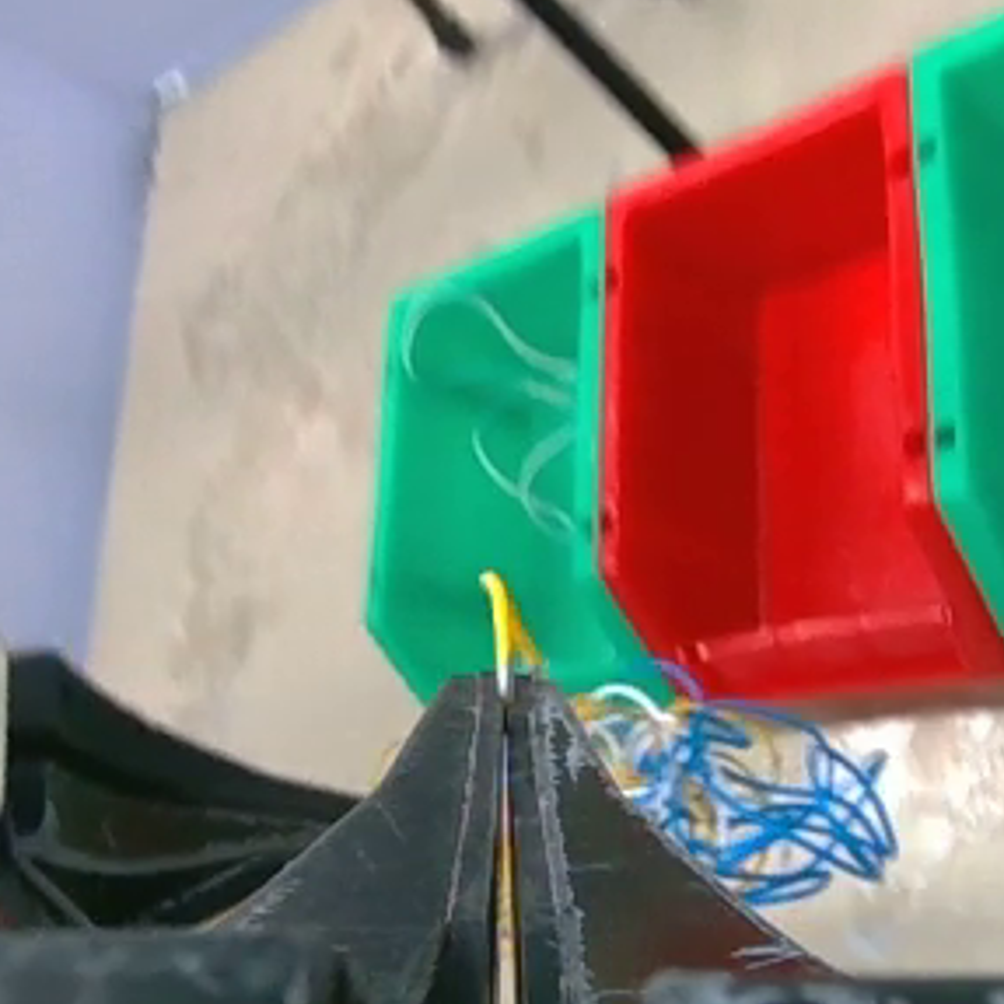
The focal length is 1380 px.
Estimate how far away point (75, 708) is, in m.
0.331
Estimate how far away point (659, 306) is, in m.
0.484
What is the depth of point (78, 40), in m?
0.963
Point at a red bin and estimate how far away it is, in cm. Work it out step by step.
Position in the image: (785, 561)
Endpoints: (721, 149), (823, 696)
Apparent size = √((823 − 721)² + (696 − 149)²) = 556 px
True size ≈ 18.1 cm
Distance = focal length × true size / apparent size = 1380 × 18.1 / 556 = 44.9 cm
